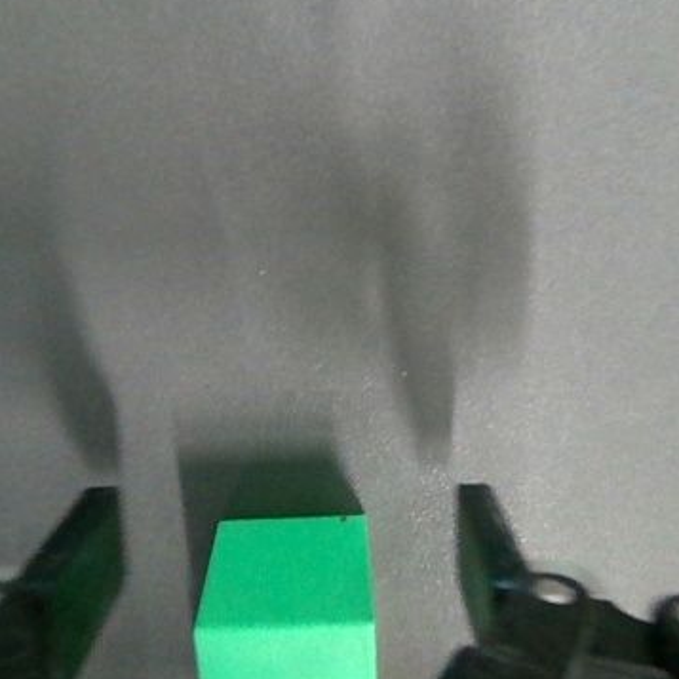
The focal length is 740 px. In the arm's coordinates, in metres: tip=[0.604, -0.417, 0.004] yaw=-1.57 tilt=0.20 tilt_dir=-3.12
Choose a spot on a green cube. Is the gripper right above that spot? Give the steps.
Green cube: at (286, 613)
Going straight down, the gripper lands at: (290, 547)
Gap right in the image ≈ 0.000 m
Gap up in the image ≈ 0.001 m
Image right, in the arm's axes = (cos(yaw), sin(yaw)) = (cos(-1.57), sin(-1.57)) = (0.001, -1.000)
Image up, in the arm's axes = (-sin(yaw), cos(yaw)) = (1.000, 0.001)
Move = gap right × image right + gap up × image up = 0.000 × (0.001, -1.000) + 0.001 × (1.000, 0.001) = (0.001, 0.000) m
New position = tip + move = (0.604, -0.417) + (0.001, 0.000) = (0.605, -0.417) m
Length of the move = √(0.001² + 0.000²) = 0.001 m
Lined up (within 0.02 m)? 0.001 < 0.02, so yes
